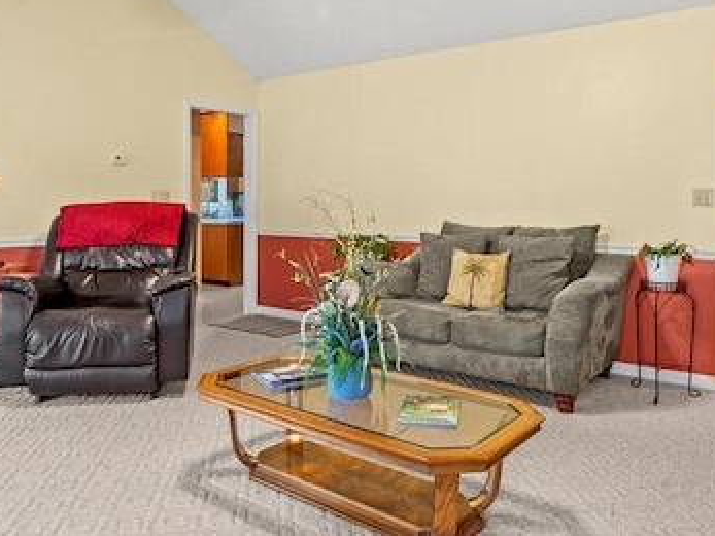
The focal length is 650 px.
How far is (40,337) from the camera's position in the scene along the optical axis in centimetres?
343

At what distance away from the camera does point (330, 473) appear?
8.25ft

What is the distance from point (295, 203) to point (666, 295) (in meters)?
3.25

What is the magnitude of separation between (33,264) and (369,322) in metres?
3.31

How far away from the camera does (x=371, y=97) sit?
17.6ft

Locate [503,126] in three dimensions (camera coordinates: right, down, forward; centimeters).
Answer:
(106, -103, 465)

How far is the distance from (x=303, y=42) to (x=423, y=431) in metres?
4.08

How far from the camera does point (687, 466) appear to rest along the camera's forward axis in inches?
111

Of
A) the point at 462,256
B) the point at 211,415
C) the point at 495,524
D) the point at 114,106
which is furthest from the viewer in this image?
the point at 114,106

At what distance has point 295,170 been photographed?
596 centimetres

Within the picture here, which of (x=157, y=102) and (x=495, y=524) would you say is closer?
(x=495, y=524)

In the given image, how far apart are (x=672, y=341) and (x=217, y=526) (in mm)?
3079

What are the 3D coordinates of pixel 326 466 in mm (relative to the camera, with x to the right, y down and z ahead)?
(-121, 761, 2568)

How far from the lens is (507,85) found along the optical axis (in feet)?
15.1

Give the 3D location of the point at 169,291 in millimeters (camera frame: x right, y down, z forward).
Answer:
(-1039, 123, 3587)

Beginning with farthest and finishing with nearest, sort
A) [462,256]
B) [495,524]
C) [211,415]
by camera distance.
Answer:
[462,256]
[211,415]
[495,524]

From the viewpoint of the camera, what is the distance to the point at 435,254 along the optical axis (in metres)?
4.31

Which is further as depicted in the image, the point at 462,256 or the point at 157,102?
the point at 157,102

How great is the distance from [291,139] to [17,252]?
8.29ft

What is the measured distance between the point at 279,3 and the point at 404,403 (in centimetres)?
371

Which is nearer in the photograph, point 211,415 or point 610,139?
point 211,415

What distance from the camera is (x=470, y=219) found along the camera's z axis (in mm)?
4889

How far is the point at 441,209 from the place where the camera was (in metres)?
5.04
